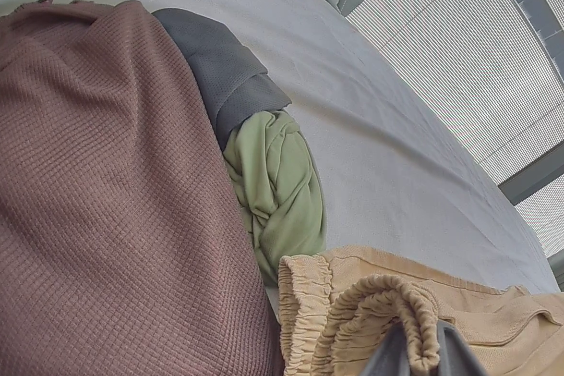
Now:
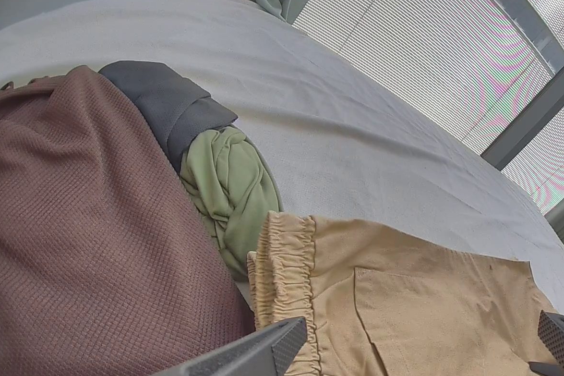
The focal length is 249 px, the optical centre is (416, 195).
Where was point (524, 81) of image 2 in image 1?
[550, 121]
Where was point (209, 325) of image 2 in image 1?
[238, 342]
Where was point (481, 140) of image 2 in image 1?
[497, 170]
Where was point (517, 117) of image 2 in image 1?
[541, 157]
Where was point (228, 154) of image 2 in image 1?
[281, 144]
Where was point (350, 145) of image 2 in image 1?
[389, 155]
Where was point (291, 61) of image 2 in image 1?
[343, 55]
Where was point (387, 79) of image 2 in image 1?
[425, 93]
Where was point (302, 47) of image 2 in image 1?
[353, 42]
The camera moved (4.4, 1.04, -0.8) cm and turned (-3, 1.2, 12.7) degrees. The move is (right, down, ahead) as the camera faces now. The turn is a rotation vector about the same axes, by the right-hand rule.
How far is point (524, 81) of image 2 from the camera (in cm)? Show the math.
Same point in image 1: (550, 121)
Lens distortion: too large to triangulate
Depth by eye ≈ 126.1 cm
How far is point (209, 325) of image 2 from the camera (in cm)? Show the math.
Same point in image 1: (238, 342)
Lens distortion: too large to triangulate
Depth by eye ≈ 10.1 cm
